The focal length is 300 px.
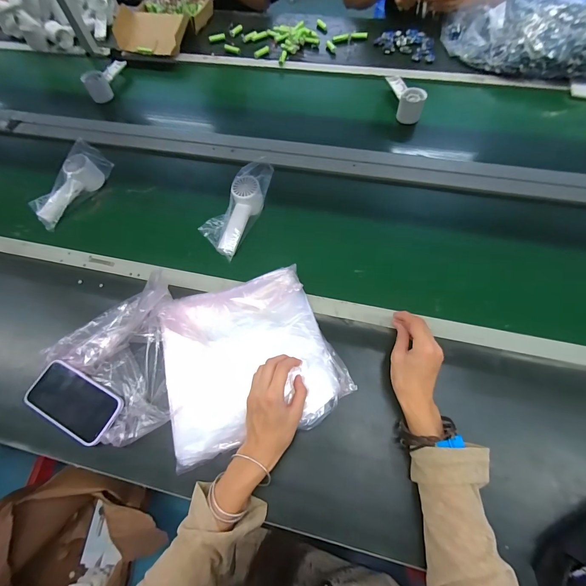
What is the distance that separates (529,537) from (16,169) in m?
1.309

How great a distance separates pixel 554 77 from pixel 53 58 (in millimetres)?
1509

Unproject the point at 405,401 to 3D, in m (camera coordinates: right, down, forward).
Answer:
(0.155, 0.150, 0.416)

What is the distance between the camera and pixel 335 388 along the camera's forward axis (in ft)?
1.459

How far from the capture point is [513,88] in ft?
2.564

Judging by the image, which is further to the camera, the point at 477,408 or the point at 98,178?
the point at 98,178

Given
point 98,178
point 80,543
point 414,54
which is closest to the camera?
point 98,178

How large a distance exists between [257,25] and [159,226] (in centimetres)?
93.3

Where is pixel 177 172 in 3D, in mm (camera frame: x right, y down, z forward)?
(-286, -296, 742)

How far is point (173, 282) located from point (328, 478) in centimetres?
38.7

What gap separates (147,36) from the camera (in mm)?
899

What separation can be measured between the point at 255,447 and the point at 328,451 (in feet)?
0.390

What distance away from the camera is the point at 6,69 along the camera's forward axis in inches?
44.74

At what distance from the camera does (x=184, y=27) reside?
891 mm

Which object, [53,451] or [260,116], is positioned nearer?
[53,451]

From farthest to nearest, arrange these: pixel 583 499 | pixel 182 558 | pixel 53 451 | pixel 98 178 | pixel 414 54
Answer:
pixel 414 54 > pixel 98 178 > pixel 53 451 > pixel 583 499 > pixel 182 558

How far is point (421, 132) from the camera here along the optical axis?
3.014 feet

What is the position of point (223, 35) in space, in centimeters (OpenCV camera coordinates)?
(-21.3, -79.1, 92.5)

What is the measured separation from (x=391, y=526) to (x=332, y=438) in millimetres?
127

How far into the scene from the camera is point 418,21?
0.996 meters

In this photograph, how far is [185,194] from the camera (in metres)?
0.775

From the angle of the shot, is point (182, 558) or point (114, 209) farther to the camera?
point (114, 209)

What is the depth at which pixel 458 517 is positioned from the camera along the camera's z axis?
13.70 inches
